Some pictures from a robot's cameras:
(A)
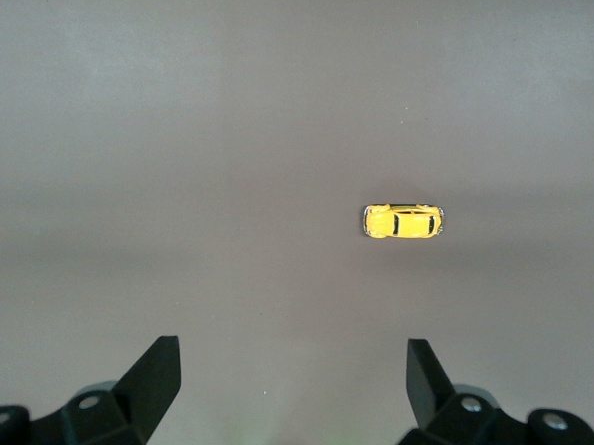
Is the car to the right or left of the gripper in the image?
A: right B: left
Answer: A
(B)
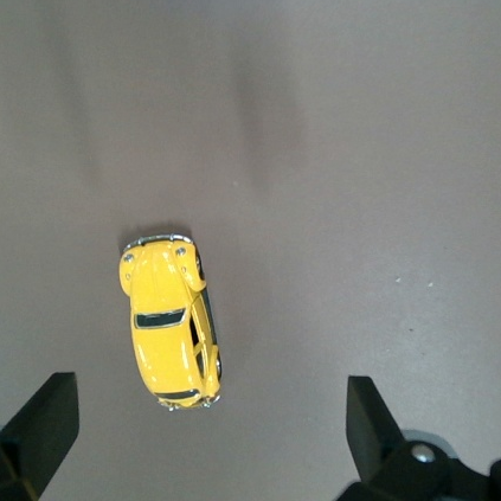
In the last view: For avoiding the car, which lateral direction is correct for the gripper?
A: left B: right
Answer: B
